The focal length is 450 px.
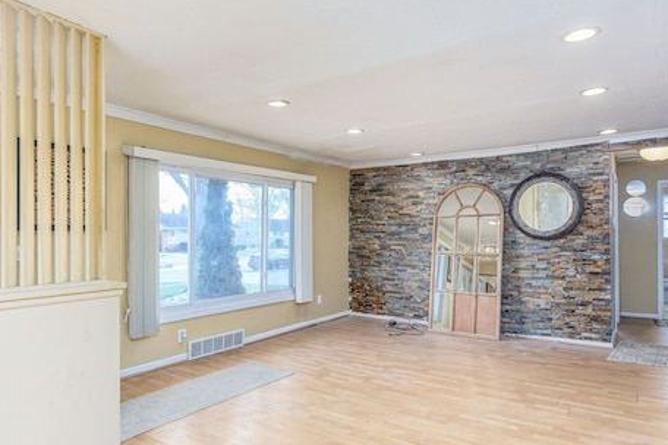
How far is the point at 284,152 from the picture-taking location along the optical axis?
224 inches

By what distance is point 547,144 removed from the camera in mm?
5470

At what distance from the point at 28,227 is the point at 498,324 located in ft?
16.4

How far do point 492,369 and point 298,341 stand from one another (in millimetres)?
2165

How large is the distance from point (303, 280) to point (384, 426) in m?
3.05

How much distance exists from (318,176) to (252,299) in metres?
2.05

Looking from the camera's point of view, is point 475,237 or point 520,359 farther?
point 475,237

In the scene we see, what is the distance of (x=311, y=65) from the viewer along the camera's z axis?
2901 mm

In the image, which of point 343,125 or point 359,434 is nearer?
point 359,434

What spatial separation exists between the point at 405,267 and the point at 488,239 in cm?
126

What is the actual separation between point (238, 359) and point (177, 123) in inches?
95.4

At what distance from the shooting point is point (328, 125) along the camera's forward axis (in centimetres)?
449

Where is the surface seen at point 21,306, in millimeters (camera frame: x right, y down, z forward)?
(-1464, 394, 2038)

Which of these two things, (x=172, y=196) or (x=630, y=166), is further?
(x=630, y=166)

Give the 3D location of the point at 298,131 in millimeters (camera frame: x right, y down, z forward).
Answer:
(-385, -957, 4742)

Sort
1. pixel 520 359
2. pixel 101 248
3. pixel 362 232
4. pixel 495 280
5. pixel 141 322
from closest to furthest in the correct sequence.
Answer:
pixel 101 248
pixel 141 322
pixel 520 359
pixel 495 280
pixel 362 232

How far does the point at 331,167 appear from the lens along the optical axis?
6.66 metres

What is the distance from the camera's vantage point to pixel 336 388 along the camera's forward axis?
12.1 feet

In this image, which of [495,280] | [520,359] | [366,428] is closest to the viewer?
[366,428]

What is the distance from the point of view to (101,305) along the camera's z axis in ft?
7.71

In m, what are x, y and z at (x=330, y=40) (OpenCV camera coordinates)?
(-0.03, -1.01, 2.52)

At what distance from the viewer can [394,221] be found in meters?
6.63

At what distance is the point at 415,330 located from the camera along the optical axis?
236 inches
